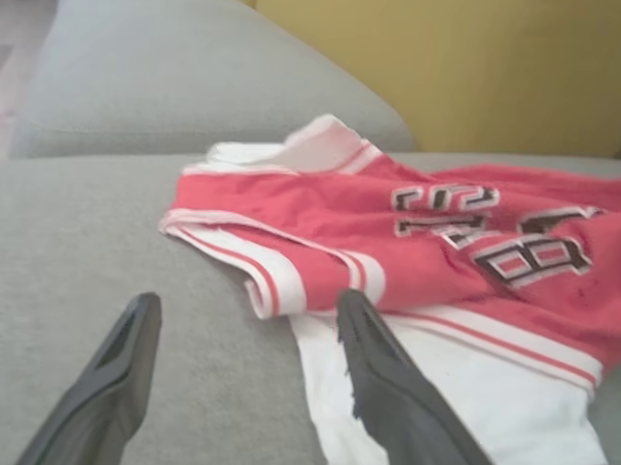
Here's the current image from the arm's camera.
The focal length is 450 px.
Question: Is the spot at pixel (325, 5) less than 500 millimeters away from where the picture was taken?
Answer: nope

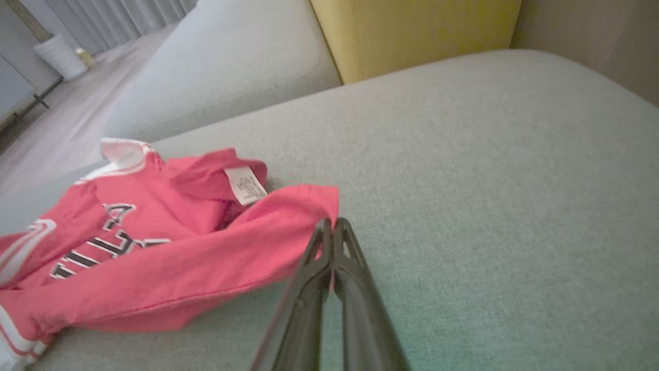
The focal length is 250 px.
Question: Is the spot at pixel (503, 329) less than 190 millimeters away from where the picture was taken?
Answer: yep

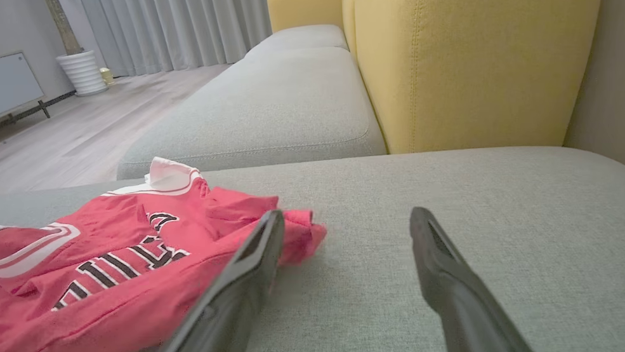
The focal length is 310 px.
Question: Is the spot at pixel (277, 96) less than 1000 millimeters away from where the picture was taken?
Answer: yep

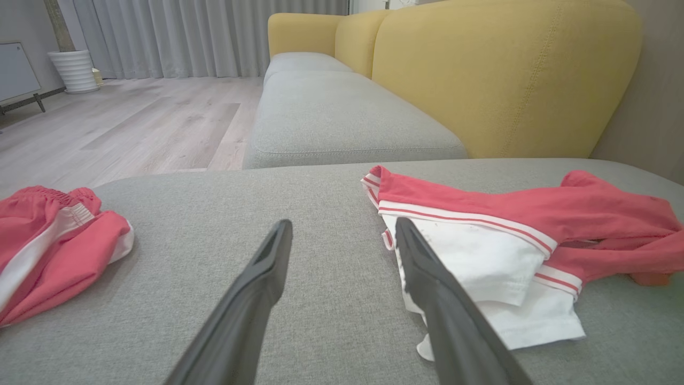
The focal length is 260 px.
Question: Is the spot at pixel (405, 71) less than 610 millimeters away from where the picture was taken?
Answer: nope

